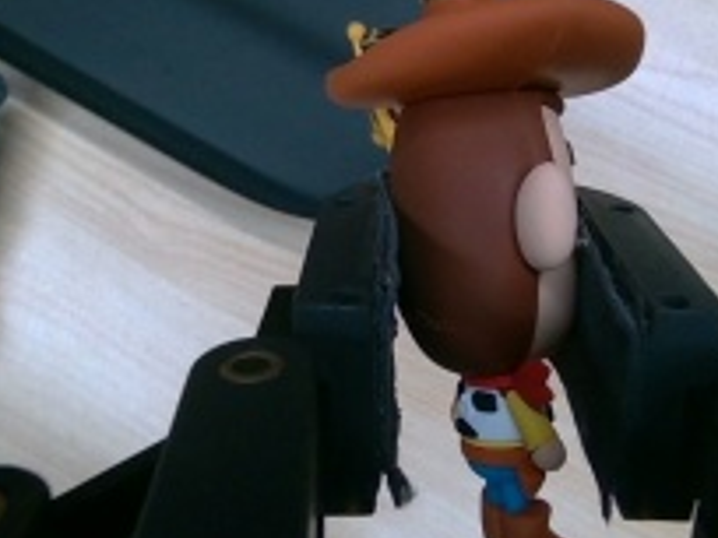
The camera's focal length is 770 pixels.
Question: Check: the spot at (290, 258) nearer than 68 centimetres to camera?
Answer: yes

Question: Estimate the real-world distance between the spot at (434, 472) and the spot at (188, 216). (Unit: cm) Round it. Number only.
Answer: 15

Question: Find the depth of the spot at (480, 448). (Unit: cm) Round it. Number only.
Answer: 10

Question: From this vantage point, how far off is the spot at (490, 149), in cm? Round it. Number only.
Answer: 9

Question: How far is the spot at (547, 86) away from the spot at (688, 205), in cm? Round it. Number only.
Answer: 24

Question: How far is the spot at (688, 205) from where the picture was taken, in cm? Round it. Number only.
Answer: 30

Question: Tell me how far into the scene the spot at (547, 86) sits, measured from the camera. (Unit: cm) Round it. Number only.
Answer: 10

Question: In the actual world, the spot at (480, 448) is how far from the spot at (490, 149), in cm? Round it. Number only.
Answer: 4

